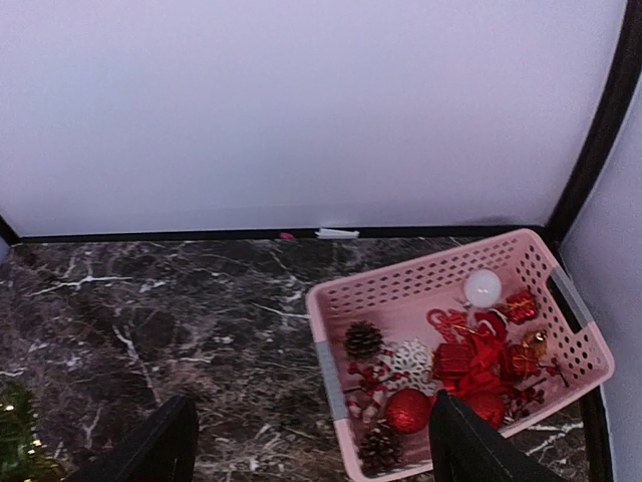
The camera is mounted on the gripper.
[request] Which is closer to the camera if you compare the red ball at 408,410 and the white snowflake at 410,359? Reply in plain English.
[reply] Measured from the camera, the closer of the red ball at 408,410 and the white snowflake at 410,359 is the red ball.
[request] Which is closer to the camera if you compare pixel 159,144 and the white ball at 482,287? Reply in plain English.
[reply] Measured from the camera, the closer of pixel 159,144 and the white ball at 482,287 is the white ball at 482,287.
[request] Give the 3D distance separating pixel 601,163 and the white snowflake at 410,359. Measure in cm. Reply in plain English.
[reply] The white snowflake at 410,359 lies at a distance from pixel 601,163 of about 38.3 cm.
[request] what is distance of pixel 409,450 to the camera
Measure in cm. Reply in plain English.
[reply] In this image, the depth of pixel 409,450 is roughly 30.1 cm.
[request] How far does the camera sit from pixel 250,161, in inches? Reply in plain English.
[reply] Pixel 250,161 appears at a camera distance of 18.2 in.
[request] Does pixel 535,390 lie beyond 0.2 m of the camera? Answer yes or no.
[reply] Yes
